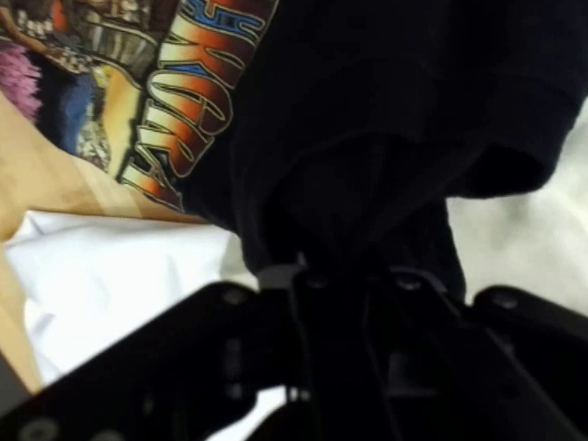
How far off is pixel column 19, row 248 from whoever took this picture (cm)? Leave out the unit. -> 40.2
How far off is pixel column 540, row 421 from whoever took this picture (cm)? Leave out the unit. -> 8.6
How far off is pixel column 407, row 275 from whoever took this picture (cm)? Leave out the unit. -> 13.6
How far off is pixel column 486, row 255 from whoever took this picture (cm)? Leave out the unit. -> 33.3
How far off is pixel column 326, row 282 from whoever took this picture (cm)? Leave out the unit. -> 13.1
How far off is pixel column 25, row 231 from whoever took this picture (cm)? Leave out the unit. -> 40.7
